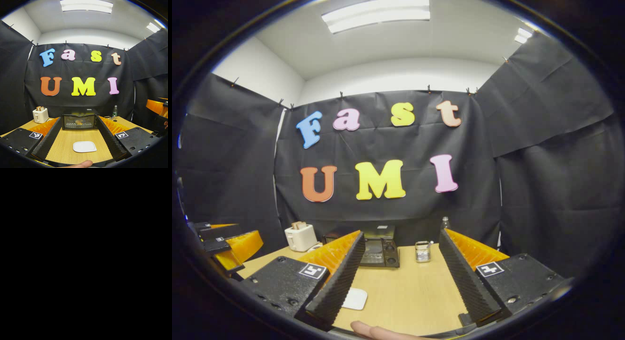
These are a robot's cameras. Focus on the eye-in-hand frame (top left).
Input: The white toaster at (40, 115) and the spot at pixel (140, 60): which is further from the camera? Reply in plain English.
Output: It would be the spot at pixel (140, 60).
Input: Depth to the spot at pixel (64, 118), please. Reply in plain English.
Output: That's 52.3 centimetres.
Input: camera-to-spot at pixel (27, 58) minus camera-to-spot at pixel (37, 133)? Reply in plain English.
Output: Approximately 75.1 centimetres.
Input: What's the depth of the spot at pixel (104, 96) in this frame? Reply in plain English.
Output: Depth: 102.2 centimetres.
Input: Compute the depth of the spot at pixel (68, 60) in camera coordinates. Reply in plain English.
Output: 107.4 centimetres or so.
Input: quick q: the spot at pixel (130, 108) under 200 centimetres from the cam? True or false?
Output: True
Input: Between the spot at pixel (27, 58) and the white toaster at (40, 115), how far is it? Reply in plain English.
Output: Looks like 93.0 centimetres.
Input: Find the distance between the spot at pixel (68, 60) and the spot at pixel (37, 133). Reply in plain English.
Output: They're about 114.2 centimetres apart.
